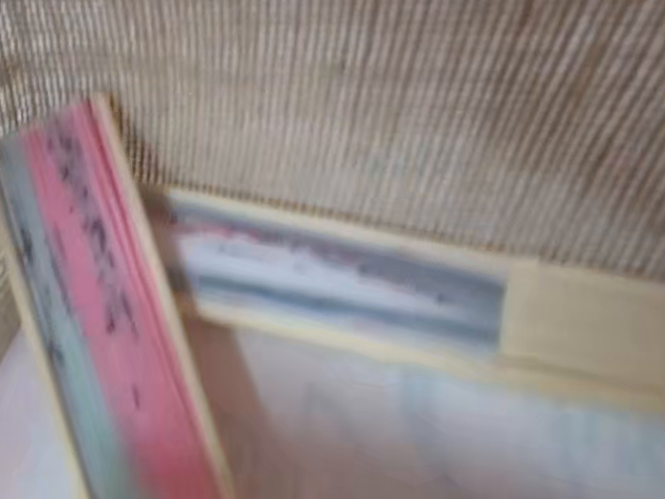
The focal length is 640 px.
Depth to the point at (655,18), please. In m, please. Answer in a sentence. The point at (655,18) lies at roughly 0.141 meters from the camera.
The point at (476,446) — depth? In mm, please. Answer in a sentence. The point at (476,446) lies at roughly 162 millimeters from the camera.
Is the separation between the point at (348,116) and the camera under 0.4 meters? yes
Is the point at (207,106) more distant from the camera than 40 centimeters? no
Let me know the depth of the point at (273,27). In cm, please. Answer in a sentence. Measured from the camera, the point at (273,27) is 14.9 centimeters away.
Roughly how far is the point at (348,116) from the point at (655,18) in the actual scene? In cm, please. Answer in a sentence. The real-world distance between the point at (348,116) and the point at (655,18) is approximately 5.9 centimeters.
